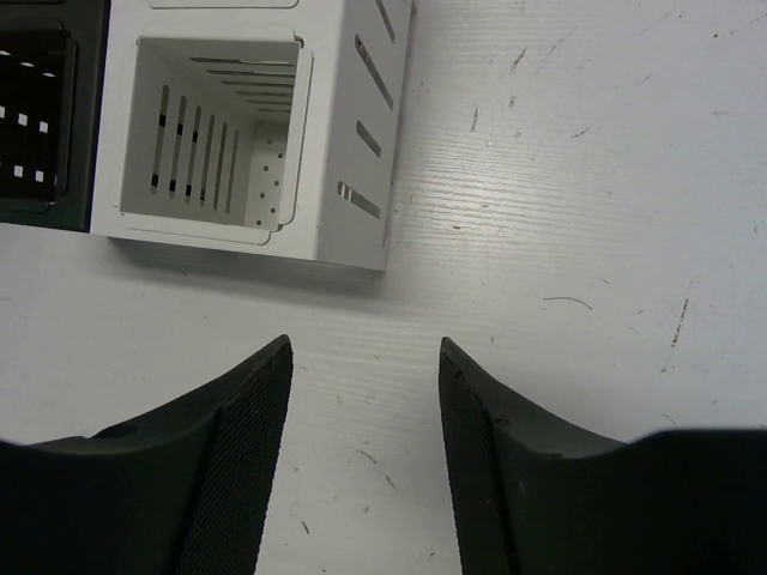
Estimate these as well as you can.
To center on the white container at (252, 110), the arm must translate left.
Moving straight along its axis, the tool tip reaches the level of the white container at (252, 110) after 7 inches.
